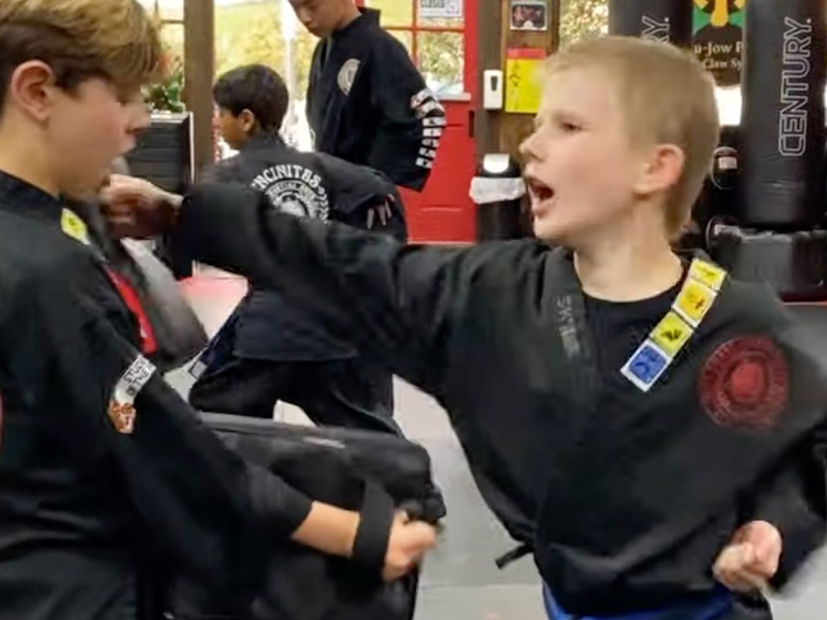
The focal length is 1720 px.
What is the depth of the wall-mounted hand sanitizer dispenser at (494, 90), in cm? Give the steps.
Edges: (492, 69), (492, 111)
True size ≈ 30.4 cm
Apparent size = 111 − 69 = 42 px
Depth = focal length × true size ÷ apparent size = 1720 × 30.4 ÷ 42 = 1245.0 cm
